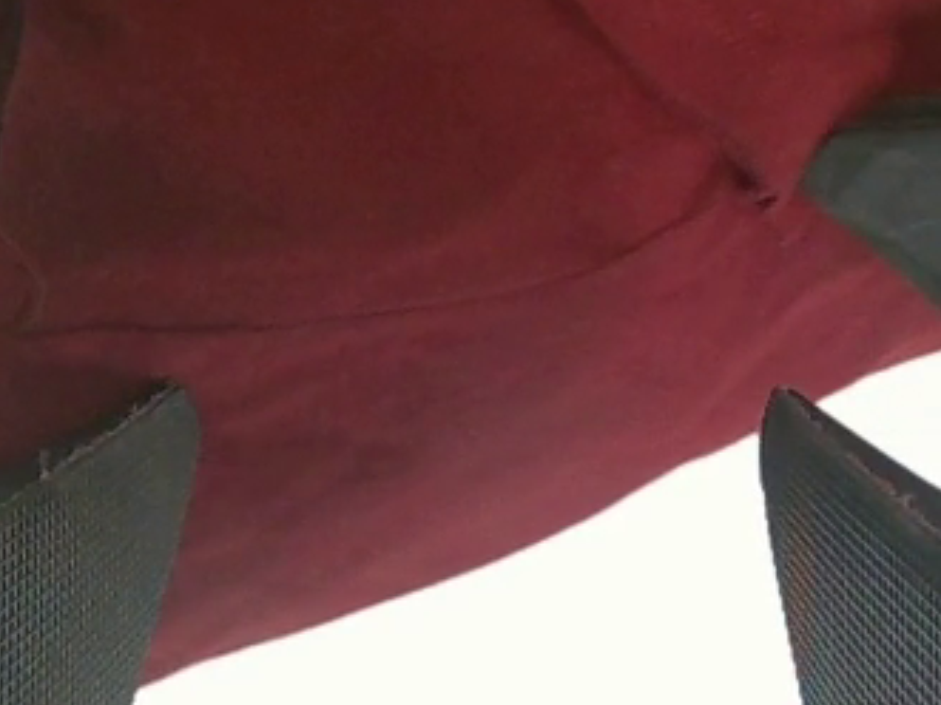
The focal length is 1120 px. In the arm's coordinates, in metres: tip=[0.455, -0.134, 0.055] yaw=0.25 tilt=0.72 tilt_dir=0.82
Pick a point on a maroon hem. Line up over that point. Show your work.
Maroon hem: pixel (461, 15)
Going straight down, the gripper lands at: (395, 341)
Offset right in the picture ≈ 0.017 m
Offset up in the picture ≈ 0.044 m
Picture right, in the arm's axes = (cos(yaw), sin(yaw)) = (cos(0.25), sin(0.25)) = (0.969, 0.247)
Picture up, in the arm's axes = (-sin(yaw), cos(yaw)) = (-0.247, 0.969)
Move = offset right × picture right + offset up × picture up = 0.017 × (0.969, 0.247) + 0.044 × (-0.247, 0.969) = (0.006, 0.047) m
Target = tip + move = (0.455, -0.134) + (0.006, 0.047) = (0.461, -0.087) m
Length of the move = √(0.006² + 0.047²) = 0.047 m
Already lined up (within 0.02 m)? 0.047 ≥ 0.02, so no
